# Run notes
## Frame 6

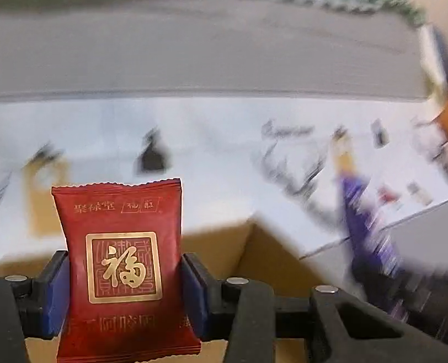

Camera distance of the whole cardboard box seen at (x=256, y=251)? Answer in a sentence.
The camera is separated from the whole cardboard box seen at (x=256, y=251) by 0.448 metres.
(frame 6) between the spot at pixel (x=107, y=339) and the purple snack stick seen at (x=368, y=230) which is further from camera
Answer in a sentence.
Between the spot at pixel (x=107, y=339) and the purple snack stick seen at (x=368, y=230), the more distant from the lens is the purple snack stick seen at (x=368, y=230).
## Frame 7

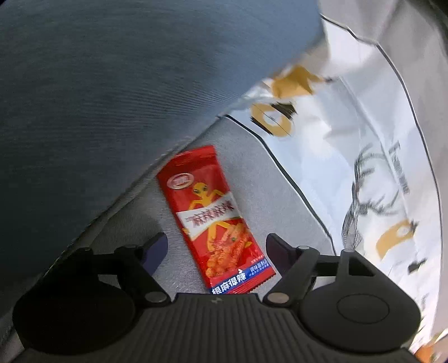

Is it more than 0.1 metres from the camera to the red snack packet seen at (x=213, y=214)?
yes
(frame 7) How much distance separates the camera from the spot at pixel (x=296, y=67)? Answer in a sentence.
The distance from the camera to the spot at pixel (x=296, y=67) is 0.217 metres.
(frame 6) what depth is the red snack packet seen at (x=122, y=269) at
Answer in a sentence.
The red snack packet seen at (x=122, y=269) is at a depth of 0.138 metres.
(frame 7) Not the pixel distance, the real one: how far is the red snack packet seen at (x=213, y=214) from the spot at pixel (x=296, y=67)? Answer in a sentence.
A string stretched from the red snack packet seen at (x=213, y=214) to the spot at pixel (x=296, y=67) would measure 0.206 metres.
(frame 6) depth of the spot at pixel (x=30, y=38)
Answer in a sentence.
The spot at pixel (x=30, y=38) is at a depth of 0.471 metres.
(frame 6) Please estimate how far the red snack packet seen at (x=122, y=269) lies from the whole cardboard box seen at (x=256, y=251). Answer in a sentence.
From the red snack packet seen at (x=122, y=269) to the whole cardboard box seen at (x=256, y=251) it is 0.322 metres.
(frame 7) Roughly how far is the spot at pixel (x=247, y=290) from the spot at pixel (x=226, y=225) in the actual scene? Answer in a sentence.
In the real scene, the spot at pixel (x=247, y=290) and the spot at pixel (x=226, y=225) are separated by 0.064 metres, point to point.
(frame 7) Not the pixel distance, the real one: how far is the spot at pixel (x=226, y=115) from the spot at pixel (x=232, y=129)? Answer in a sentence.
The estimated distance from the spot at pixel (x=232, y=129) to the spot at pixel (x=226, y=115) is 0.022 metres.
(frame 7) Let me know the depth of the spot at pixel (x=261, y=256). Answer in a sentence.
Relative to the camera, the spot at pixel (x=261, y=256) sits at a depth of 0.182 metres.
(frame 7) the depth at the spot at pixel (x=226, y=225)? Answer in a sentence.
Relative to the camera, the spot at pixel (x=226, y=225) sits at a depth of 0.182 metres.
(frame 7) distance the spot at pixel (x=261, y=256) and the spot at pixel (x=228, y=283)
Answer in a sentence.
The vector from the spot at pixel (x=261, y=256) to the spot at pixel (x=228, y=283) has a length of 0.040 metres.
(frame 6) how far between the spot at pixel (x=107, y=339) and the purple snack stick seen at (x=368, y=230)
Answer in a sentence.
The Euclidean distance from the spot at pixel (x=107, y=339) to the purple snack stick seen at (x=368, y=230) measures 0.169 metres.
